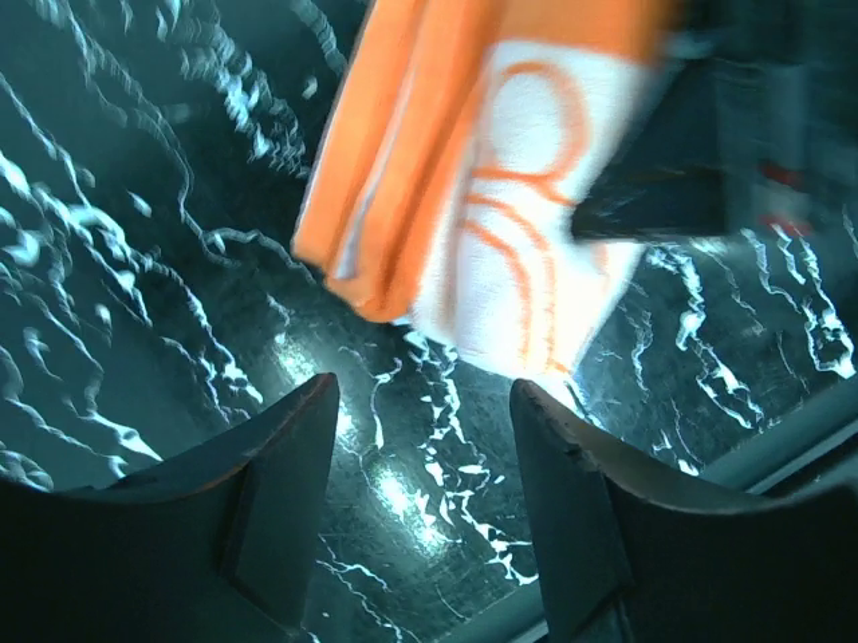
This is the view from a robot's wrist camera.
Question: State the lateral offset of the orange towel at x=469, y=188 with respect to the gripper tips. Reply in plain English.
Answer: 1.7 centimetres to the right to line up with the orange towel at x=469, y=188.

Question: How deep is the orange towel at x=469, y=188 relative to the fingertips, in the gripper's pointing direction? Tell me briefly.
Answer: Something like 10.3 centimetres.

